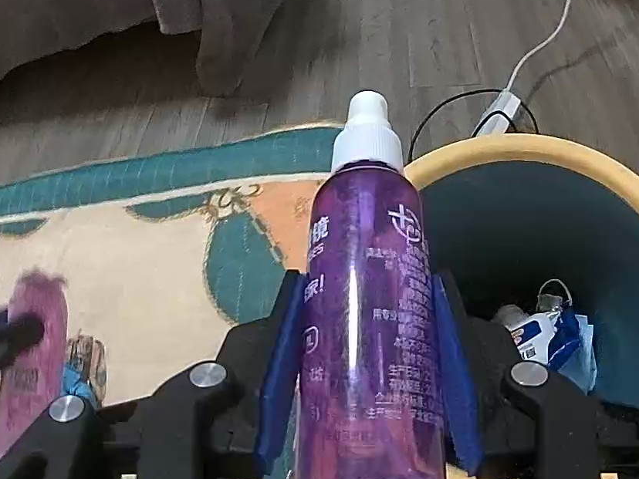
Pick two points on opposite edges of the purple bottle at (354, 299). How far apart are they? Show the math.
Actual size ≈ 2.9 cm
Opposite edges: (305, 301), (431, 296)
Apparent size = √((431 − 305)² + (301 − 296)²) = 126 px
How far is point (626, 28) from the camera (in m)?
0.791
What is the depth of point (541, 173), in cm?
34.7
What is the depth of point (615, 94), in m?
0.699
